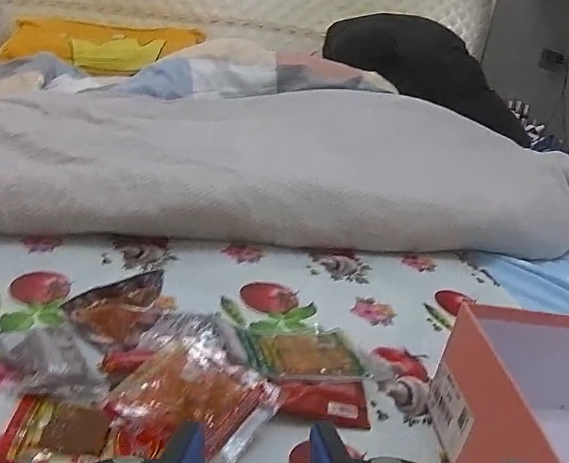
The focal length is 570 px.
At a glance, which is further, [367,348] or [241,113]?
[241,113]

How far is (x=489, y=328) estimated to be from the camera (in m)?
0.50

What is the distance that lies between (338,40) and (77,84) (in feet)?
2.21

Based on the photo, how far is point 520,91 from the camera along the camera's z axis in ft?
7.30

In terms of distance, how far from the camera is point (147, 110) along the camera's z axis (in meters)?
0.95

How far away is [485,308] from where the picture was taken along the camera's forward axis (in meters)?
0.50

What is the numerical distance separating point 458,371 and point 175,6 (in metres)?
1.74

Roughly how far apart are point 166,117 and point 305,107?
9.93 inches

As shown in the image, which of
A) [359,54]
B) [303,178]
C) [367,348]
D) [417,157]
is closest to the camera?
[367,348]

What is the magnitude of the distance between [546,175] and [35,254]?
33.87 inches

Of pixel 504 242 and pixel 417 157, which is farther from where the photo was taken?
pixel 417 157

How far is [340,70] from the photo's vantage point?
3.787 ft

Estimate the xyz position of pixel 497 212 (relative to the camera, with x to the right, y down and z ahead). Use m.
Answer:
(0.333, -0.036, 0.858)

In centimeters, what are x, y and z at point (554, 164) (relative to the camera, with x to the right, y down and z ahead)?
(51.4, -13.9, 101.1)

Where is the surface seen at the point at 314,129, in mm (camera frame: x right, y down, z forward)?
(50, -173, 960)

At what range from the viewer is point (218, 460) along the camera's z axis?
419 mm

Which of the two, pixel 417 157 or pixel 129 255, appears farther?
pixel 417 157

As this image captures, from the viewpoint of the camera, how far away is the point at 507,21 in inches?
82.43

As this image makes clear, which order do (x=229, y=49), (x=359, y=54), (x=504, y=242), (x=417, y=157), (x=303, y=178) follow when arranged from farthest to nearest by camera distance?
1. (x=359, y=54)
2. (x=229, y=49)
3. (x=417, y=157)
4. (x=504, y=242)
5. (x=303, y=178)

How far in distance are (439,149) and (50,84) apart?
848mm

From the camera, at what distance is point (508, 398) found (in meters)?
0.39

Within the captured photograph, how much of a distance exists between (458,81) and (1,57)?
126.6cm

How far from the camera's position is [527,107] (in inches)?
88.84
